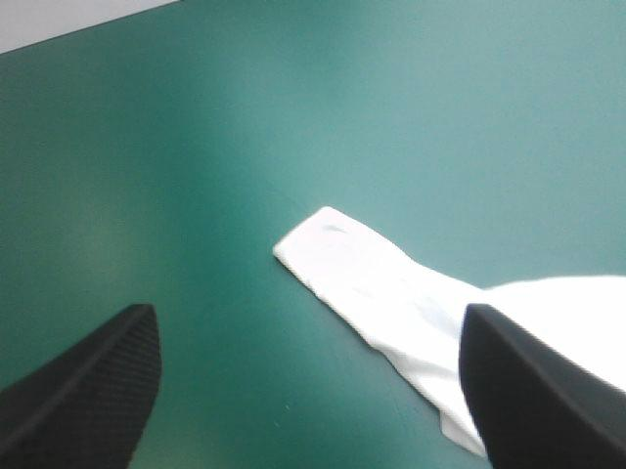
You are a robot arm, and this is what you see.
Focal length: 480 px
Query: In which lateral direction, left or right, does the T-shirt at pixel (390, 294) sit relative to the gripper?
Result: right
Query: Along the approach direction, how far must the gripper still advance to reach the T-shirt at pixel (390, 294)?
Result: about 0.217 m
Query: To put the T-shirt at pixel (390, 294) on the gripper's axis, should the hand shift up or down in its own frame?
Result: down
